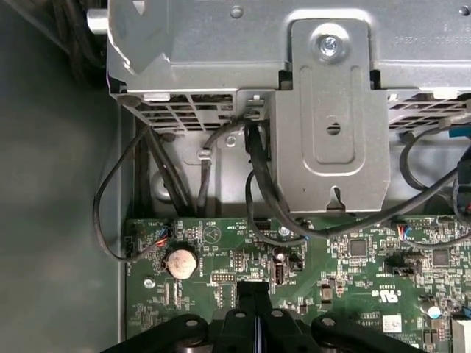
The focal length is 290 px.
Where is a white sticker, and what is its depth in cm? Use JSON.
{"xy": [391, 321], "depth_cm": 20.1}
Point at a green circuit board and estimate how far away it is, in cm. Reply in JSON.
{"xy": [363, 276], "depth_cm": 20.3}
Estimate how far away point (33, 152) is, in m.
0.115
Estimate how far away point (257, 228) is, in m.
0.203
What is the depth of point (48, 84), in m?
0.124
